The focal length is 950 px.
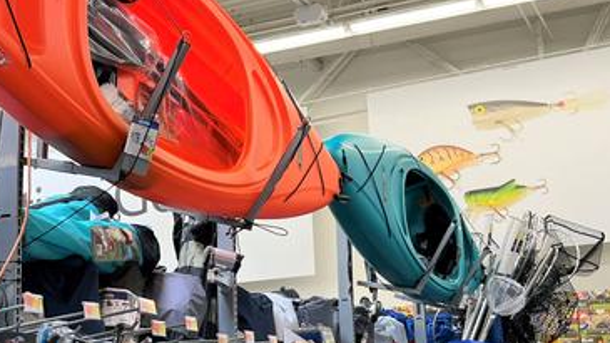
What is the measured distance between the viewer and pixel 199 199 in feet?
7.48

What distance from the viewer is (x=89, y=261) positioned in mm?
2674

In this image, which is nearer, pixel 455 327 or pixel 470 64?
pixel 455 327

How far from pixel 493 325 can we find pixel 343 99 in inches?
213

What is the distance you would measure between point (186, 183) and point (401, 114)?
7.64 m

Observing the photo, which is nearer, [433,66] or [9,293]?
[9,293]

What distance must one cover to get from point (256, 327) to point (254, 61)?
4.93ft

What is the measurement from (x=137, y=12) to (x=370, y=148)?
1274 millimetres

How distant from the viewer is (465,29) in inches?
393

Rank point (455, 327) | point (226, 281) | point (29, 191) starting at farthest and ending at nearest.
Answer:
point (455, 327), point (226, 281), point (29, 191)

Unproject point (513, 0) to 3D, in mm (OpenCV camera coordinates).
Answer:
(1731, -1413, 7987)

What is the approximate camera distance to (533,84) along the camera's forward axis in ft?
30.2

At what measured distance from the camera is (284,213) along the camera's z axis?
8.96ft

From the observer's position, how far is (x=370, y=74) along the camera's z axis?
34.2ft

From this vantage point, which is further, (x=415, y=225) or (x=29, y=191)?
(x=415, y=225)

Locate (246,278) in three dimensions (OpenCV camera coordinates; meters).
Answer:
(-0.62, 1.13, 10.05)

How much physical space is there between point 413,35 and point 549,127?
177cm

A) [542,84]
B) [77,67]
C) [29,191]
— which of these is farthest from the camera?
[542,84]

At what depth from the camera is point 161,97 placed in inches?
81.1

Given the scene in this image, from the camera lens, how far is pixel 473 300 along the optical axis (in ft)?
16.0

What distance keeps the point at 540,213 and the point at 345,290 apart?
5.48 metres

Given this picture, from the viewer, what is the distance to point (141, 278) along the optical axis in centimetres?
294

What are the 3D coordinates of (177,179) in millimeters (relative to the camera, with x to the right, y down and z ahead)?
(-288, 19, 2157)
